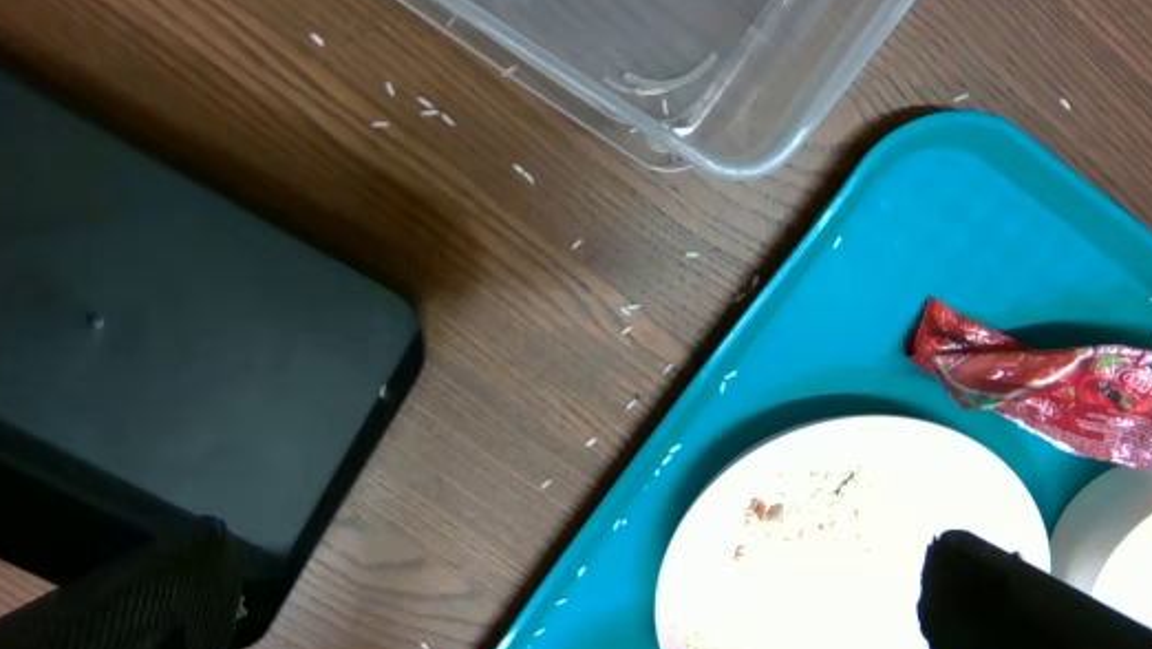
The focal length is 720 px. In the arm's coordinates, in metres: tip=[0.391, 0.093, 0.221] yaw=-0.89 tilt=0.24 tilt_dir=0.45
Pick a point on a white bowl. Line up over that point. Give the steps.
White bowl: at (788, 608)
Where the gripper would land: (553, 266)
Error right in the picture ≈ 0.114 m
Error up in the picture ≈ -0.169 m
Picture right, in the arm's axes = (cos(yaw), sin(yaw)) = (cos(-0.89), sin(-0.89)) = (0.629, -0.777)
Picture up, in the arm's axes = (-sin(yaw), cos(yaw)) = (0.777, 0.629)
Move = error right × picture right + error up × picture up = 0.114 × (0.629, -0.777) + (-0.169) × (0.777, 0.629) = (-0.060, -0.195) m
Target = tip + move = (0.391, 0.093) + (-0.060, -0.195) = (0.331, -0.102) m
Length of the move = √((-0.060)² + (-0.195)²) = 0.204 m
Lined up before moving (within 0.02 m)? 0.204 ≥ 0.02, so no
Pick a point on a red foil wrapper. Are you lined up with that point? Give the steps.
Red foil wrapper: at (1133, 405)
Where the gripper would land: (553, 266)
Error right in the picture ≈ 0.244 m
Error up in the picture ≈ -0.053 m
Picture right, in the arm's axes = (cos(yaw), sin(yaw)) = (cos(-0.89), sin(-0.89)) = (0.629, -0.777)
Picture up, in the arm's axes = (-sin(yaw), cos(yaw)) = (0.777, 0.629)
Move = error right × picture right + error up × picture up = 0.244 × (0.629, -0.777) + (-0.053) × (0.777, 0.629) = (0.112, -0.223) m
Target = tip + move = (0.391, 0.093) + (0.112, -0.223) = (0.503, -0.130) m
Length of the move = √(0.112² + (-0.223)²) = 0.250 m
Lined up (within 0.02 m)? 0.250 ≥ 0.02, so no
